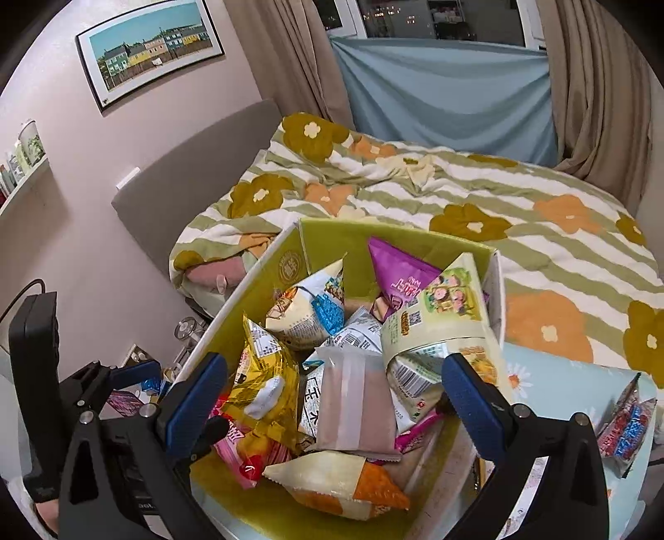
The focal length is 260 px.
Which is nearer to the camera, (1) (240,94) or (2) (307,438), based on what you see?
(2) (307,438)

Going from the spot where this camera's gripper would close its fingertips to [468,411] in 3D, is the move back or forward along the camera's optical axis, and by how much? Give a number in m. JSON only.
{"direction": "back", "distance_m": 0.047}

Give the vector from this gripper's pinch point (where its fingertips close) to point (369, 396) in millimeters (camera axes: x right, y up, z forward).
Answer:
(31, -61, 73)

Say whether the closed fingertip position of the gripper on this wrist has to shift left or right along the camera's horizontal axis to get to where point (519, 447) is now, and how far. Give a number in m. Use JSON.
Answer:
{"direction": "right", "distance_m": 0.056}

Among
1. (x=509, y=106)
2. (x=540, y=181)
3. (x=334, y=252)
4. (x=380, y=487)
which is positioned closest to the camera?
(x=380, y=487)

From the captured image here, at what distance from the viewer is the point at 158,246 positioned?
960mm

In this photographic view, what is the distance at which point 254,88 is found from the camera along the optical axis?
1.170 metres

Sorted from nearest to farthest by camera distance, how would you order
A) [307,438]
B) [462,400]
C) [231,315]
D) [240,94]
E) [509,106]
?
[462,400] → [307,438] → [231,315] → [509,106] → [240,94]

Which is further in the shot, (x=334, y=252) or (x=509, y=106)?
(x=509, y=106)

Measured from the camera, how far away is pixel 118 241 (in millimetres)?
824

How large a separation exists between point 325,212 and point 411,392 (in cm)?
73.6

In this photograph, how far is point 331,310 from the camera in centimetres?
26.6

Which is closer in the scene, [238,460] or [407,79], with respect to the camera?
[238,460]

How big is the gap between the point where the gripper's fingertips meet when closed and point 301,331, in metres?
0.131

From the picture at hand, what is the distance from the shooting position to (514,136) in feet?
3.251

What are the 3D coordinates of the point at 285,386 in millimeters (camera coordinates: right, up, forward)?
(-39, -89, 203)

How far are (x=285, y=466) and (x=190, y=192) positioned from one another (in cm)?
120.4

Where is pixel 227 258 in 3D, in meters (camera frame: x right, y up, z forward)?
(-0.351, 0.080, 0.803)

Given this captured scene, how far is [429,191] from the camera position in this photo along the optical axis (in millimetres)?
863

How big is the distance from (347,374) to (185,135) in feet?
4.355

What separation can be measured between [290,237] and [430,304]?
20.8cm

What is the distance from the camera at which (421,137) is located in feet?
4.191

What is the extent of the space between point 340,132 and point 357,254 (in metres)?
0.936

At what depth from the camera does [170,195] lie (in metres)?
0.939

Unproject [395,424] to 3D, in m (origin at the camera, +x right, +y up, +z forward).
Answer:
(0.056, -0.126, 0.196)

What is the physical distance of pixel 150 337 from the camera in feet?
3.444

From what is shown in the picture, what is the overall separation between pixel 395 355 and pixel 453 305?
0.055 m
